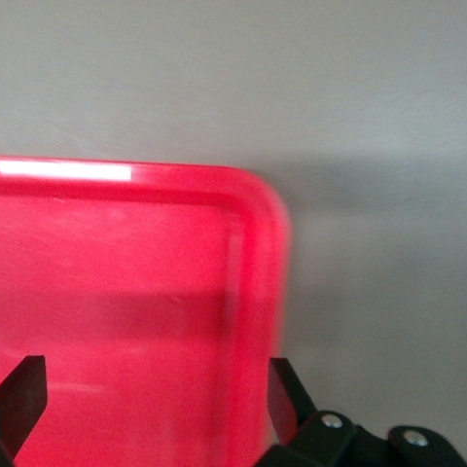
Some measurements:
How far forward is the red tray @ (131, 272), measured from the fingertips along where the gripper points? Reply in plain English.
3.1 in more.

How much lateral travel brings the tool tip in line with the red tray? Reply in plain English.
Close to 0.8 in to the left.

